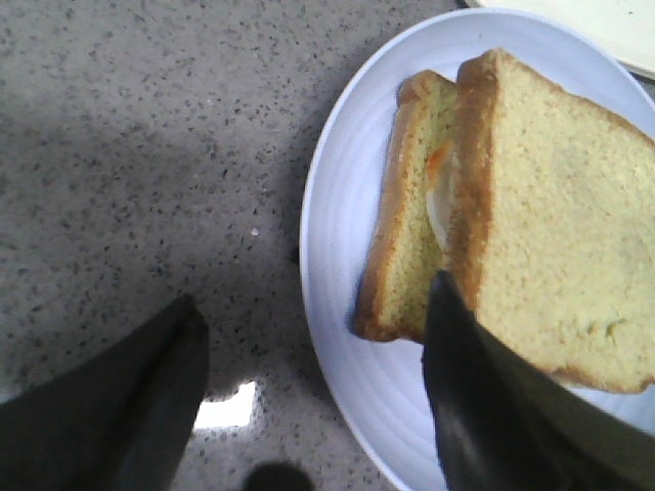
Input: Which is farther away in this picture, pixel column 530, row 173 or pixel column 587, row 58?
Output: pixel column 587, row 58
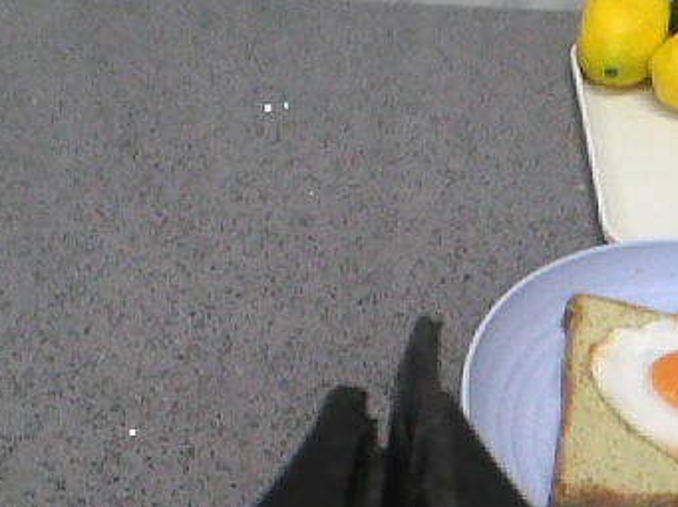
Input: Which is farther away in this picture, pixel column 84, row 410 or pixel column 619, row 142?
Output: pixel column 619, row 142
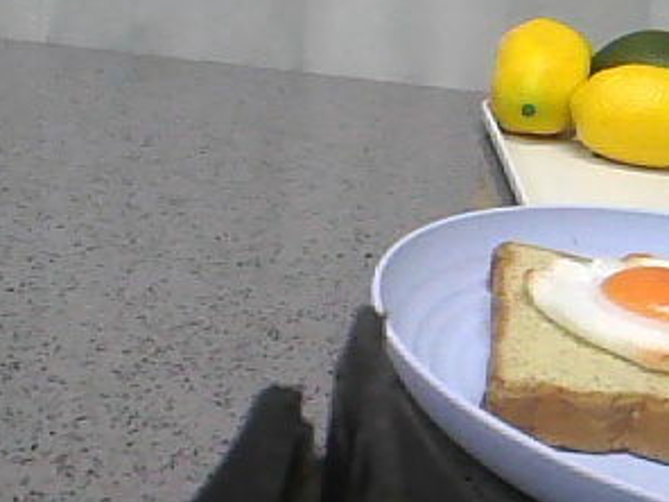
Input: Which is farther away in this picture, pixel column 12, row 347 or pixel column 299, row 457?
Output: pixel column 12, row 347
